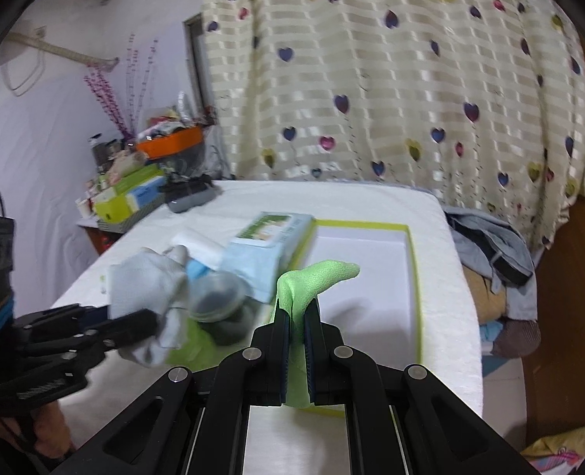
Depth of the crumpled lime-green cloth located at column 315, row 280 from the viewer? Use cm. 12.2
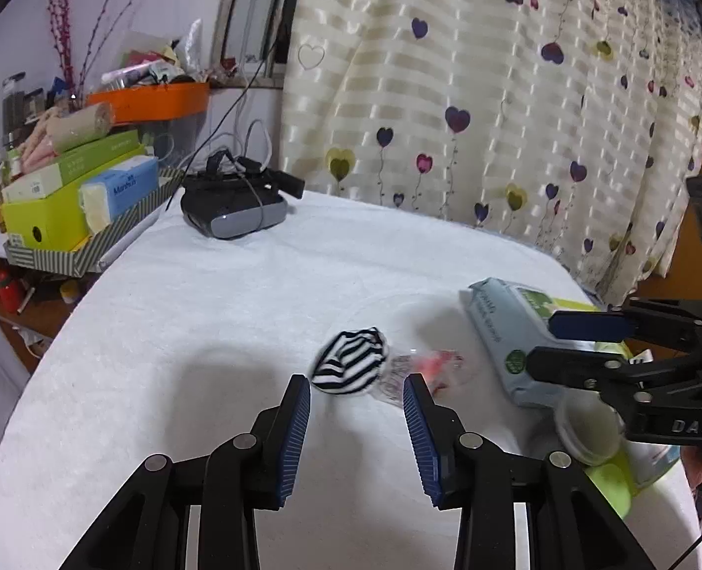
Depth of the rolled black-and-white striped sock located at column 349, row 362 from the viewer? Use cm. 21.8
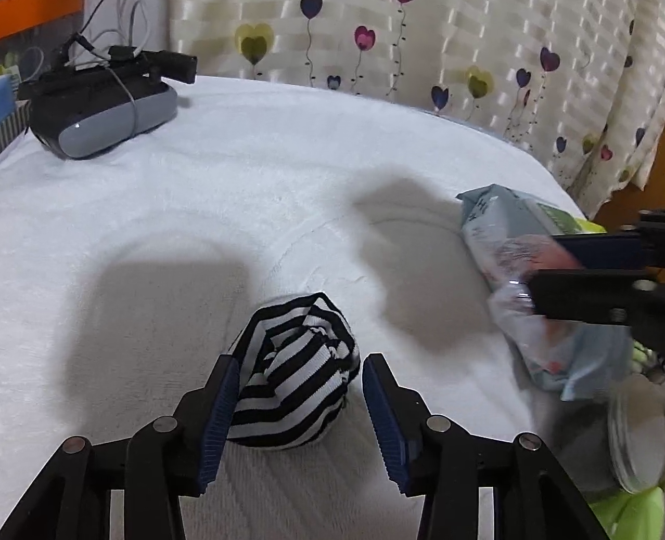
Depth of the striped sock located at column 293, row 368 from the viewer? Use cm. 11.1
